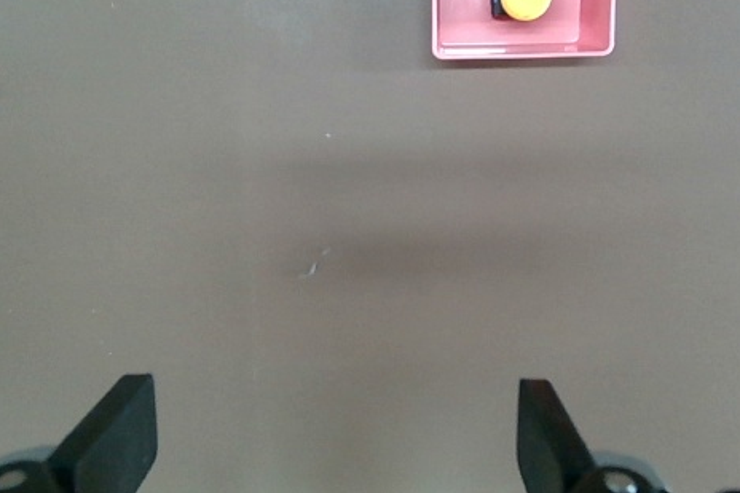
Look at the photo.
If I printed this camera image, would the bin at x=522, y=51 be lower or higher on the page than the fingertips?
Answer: The bin at x=522, y=51 is higher in the camera image.
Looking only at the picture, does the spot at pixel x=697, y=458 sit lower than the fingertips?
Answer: Yes.
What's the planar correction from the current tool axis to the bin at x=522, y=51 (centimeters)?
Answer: It's 13.1 cm right and 11.7 cm up.
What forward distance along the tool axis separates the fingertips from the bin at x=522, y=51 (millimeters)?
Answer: I'd say 372 mm.
